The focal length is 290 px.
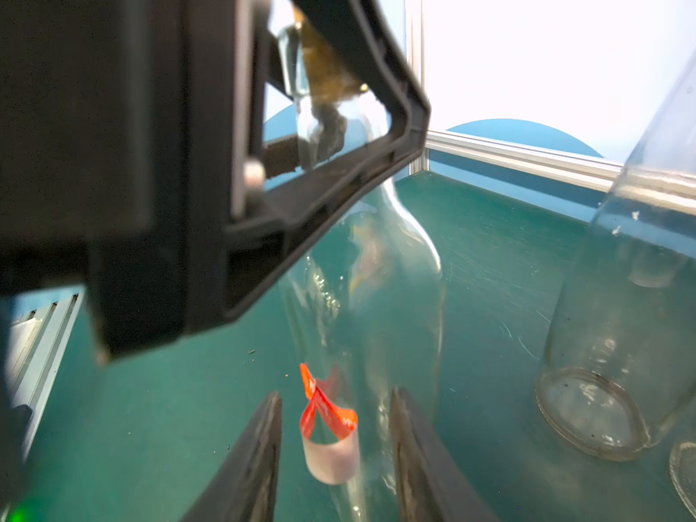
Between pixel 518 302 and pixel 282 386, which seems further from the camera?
pixel 518 302

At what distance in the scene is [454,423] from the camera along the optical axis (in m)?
0.265

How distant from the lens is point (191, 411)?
0.975ft

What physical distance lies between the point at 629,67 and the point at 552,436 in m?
0.432

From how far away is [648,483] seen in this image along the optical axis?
224 millimetres

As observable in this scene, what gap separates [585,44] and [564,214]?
0.227 meters

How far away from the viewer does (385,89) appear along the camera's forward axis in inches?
2.90

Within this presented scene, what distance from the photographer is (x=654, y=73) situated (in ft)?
1.207

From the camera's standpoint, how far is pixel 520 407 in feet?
0.886

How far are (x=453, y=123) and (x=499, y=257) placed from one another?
1.137 feet

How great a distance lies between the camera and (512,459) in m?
0.241

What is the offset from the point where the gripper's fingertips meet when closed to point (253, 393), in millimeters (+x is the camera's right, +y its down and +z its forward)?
(-93, 82, 209)

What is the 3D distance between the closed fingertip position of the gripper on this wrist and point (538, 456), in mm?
227

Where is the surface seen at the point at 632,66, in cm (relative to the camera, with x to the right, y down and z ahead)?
(36.1, -23.1, 38.1)

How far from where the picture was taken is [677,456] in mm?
231

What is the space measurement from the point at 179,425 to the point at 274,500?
0.824 feet

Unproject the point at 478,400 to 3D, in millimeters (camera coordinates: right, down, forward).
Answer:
(116, 116, 278)

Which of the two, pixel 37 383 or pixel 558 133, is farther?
pixel 558 133

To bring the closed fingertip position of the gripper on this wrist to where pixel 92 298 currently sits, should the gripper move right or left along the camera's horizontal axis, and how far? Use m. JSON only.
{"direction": "left", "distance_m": 0.027}

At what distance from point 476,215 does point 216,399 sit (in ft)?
1.568

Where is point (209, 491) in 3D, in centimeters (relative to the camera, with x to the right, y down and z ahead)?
(-2.8, 4.4, 6.1)

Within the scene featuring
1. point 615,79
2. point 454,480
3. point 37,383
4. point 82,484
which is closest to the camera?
point 454,480

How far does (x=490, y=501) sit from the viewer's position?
222 millimetres

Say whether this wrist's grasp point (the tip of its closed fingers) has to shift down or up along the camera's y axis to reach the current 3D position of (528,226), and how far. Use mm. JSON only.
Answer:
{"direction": "up", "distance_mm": 98}

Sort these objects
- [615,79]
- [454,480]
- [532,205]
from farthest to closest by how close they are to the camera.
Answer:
[532,205], [615,79], [454,480]

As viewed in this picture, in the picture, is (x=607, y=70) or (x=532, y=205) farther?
(x=532, y=205)

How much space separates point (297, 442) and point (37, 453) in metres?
0.261
